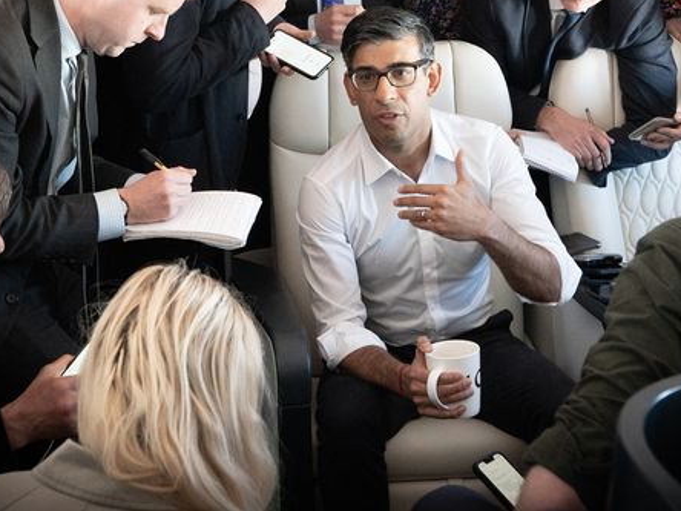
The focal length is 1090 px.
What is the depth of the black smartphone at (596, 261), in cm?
284.2
